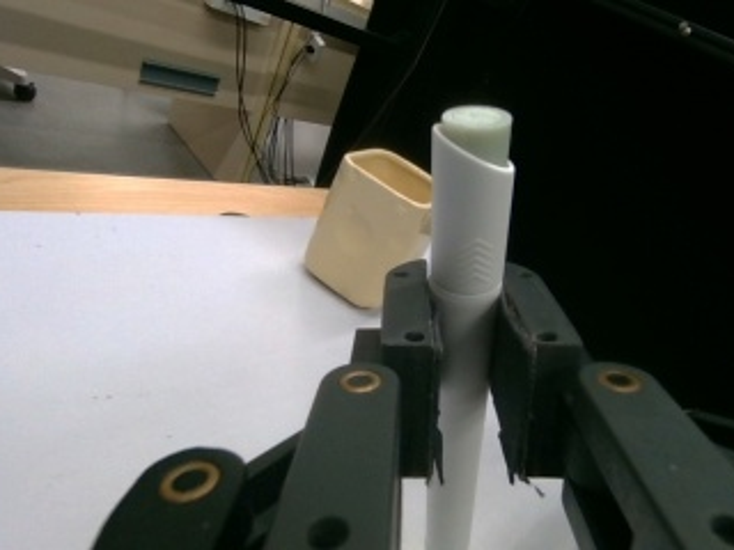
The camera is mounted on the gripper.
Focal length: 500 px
What's the as-the-crow-flies distance from the spot at (631, 328) to the spot at (487, 211) in centimeters? Just the number. 120.4
What's the as-the-crow-flies distance from the spot at (342, 205) to the spot at (225, 321) in centimeters? Just the number. 12.4
What's the as-the-crow-flies distance from the spot at (547, 308) to the spot at (391, 53) in centimeters? Just the number. 141.3
How much farther from the camera is the spot at (391, 53) than the spot at (342, 205) in centimeters? Just the number. 96.8
Which is the far one, the spot at (547, 308) or the spot at (161, 406)? spot at (161, 406)
between the spot at (487, 211) and the spot at (225, 321) which is further from camera spot at (225, 321)
